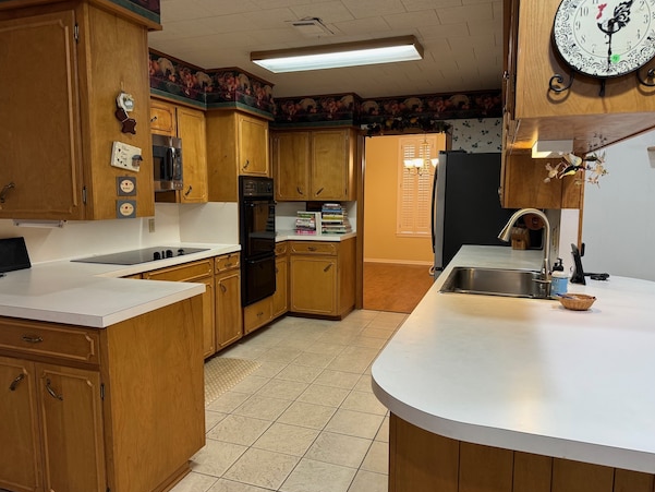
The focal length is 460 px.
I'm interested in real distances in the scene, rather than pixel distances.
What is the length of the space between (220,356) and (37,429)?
81.0 inches

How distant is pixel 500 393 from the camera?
3.40 feet

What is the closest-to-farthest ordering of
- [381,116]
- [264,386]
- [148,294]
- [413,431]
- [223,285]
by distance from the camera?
[413,431] < [148,294] < [264,386] < [223,285] < [381,116]

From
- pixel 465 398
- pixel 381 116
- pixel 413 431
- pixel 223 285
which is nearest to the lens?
pixel 465 398

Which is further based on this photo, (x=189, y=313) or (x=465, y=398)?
(x=189, y=313)

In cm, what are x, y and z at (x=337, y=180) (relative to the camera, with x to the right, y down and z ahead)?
(10, -71, 496)

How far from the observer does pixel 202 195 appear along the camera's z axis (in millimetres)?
4045

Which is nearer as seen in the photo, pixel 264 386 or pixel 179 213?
pixel 264 386

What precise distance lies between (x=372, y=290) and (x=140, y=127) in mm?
4716

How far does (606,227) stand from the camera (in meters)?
3.09

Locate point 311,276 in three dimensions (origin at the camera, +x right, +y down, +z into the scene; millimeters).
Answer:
(-177, 328, 4937)

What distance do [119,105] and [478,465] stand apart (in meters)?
2.04

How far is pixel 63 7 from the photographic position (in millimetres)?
1961

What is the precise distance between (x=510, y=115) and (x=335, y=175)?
153 inches

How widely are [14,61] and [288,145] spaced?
10.6ft

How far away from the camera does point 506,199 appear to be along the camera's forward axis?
2.76 meters

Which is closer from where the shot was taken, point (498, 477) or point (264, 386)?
point (498, 477)

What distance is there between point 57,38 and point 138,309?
123cm

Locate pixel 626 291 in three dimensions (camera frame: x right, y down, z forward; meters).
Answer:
(1.36, 0.21, 2.11)

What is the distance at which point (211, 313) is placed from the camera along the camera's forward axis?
3699mm

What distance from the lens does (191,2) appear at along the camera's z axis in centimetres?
254

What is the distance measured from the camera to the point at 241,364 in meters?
3.70

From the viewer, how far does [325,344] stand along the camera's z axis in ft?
13.8
